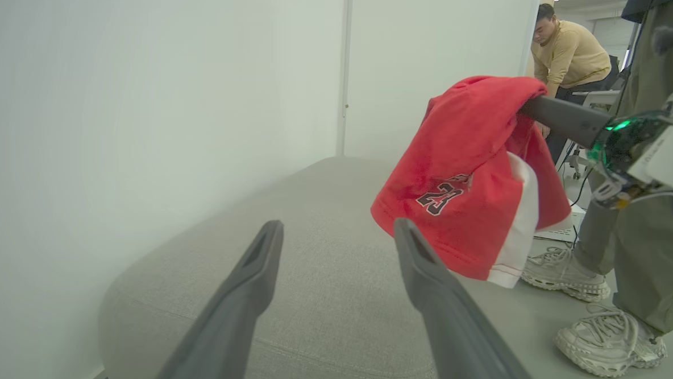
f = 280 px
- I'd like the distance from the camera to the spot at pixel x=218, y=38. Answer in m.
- roughly 0.724 m
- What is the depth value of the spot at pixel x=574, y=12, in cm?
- roughly 312.1 cm
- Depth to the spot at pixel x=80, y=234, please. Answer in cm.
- roughly 49.3 cm
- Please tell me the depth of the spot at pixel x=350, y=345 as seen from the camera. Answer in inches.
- roughly 12.5 in
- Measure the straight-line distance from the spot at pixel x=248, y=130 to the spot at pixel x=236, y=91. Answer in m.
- roughly 0.126 m
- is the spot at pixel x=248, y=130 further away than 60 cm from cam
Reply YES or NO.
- YES
